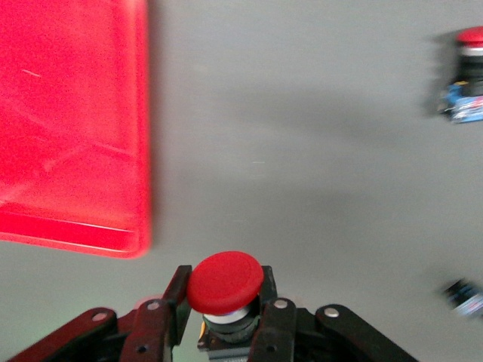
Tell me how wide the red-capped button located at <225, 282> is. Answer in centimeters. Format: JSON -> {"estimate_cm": 3.4}
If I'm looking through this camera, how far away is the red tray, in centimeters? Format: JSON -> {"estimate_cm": 35.4}
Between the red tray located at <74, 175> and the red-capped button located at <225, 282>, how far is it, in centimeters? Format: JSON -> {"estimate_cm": 30.3}
